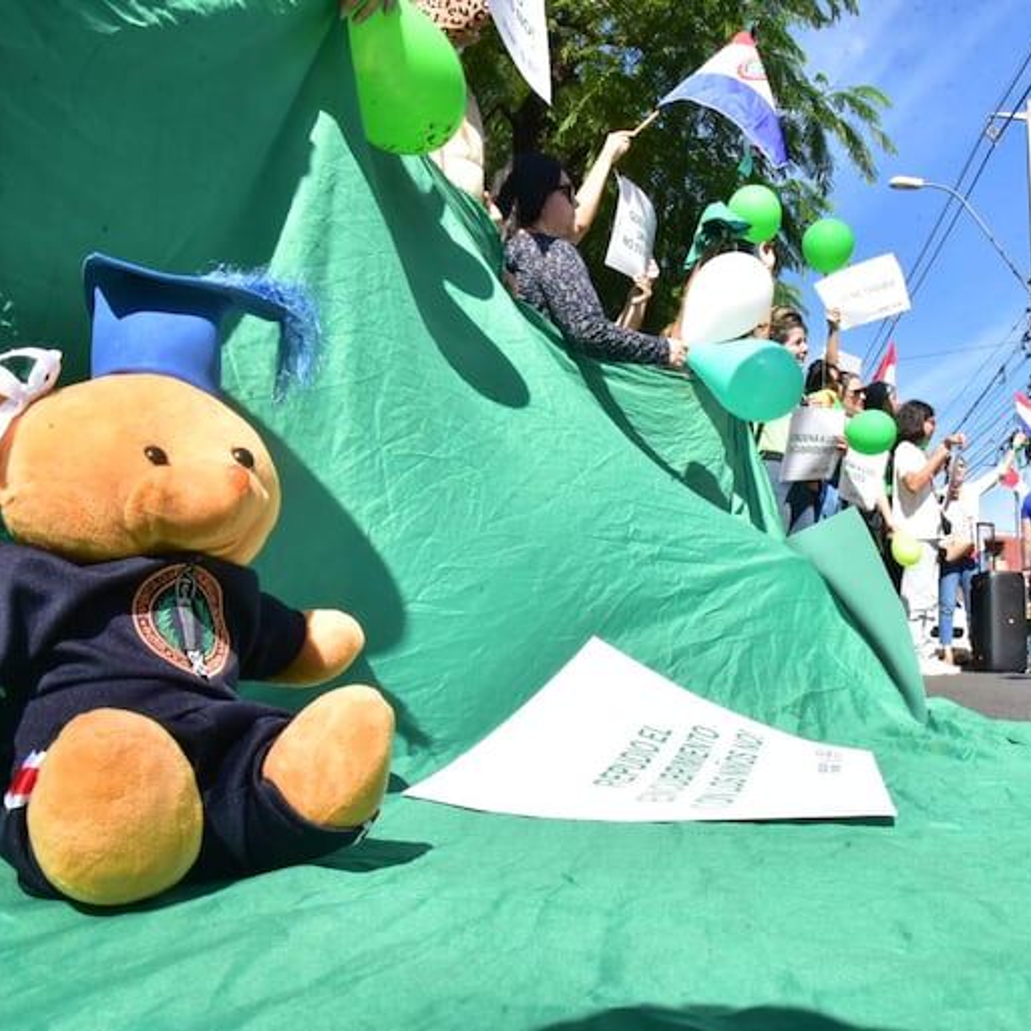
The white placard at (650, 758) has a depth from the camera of 87.5 centimeters.
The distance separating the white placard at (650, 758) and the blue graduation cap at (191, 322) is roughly 39.9 centimeters.
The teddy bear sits 70.4 centimeters from the camera.
